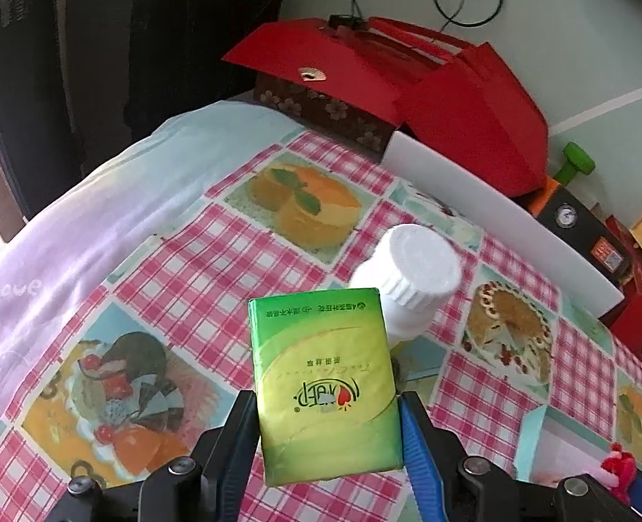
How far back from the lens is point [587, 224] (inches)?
The depth is 14.4 in.

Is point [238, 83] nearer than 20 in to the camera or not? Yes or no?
no

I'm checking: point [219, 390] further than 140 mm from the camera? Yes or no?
yes

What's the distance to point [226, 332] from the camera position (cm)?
Somewhere near 23.6 cm.

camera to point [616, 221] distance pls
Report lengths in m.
Depth: 0.533 m.

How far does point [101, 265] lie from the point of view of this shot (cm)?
23.4 cm or so.

